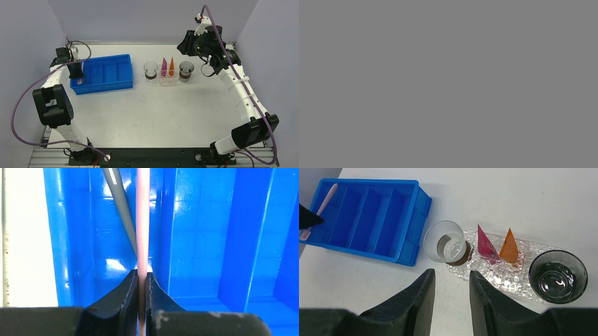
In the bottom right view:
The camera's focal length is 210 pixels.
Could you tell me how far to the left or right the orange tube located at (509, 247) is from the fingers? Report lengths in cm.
Right 8.9 cm

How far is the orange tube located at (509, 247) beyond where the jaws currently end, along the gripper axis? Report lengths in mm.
137 mm

